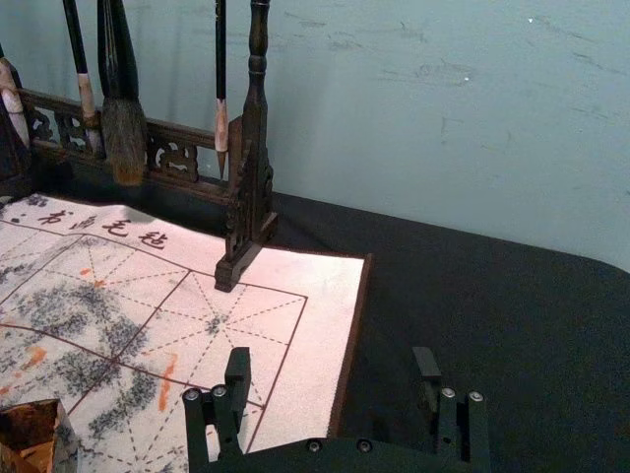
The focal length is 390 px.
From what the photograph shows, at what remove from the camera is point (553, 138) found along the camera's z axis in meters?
0.35

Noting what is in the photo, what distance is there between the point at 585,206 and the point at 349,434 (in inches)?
12.71

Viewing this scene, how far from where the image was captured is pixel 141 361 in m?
0.25

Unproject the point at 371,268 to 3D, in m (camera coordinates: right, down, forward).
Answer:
(0.051, 0.028, 0.336)

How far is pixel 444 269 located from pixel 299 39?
0.834 feet

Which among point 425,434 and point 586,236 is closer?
point 425,434

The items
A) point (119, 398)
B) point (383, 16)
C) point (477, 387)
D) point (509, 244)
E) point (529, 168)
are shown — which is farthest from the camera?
point (509, 244)

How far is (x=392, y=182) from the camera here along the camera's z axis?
41.1 centimetres

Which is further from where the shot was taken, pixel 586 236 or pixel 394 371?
pixel 586 236

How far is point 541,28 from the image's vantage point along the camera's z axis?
1.038 ft

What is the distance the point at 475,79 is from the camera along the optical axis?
0.35m

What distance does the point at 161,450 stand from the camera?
0.20 meters

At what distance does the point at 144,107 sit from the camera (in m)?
0.44

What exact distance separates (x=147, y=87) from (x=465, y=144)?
345 millimetres

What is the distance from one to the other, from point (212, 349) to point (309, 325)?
0.230 ft

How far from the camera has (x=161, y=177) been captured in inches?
12.95

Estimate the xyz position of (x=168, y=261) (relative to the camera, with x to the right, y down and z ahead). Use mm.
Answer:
(-121, 21, 325)
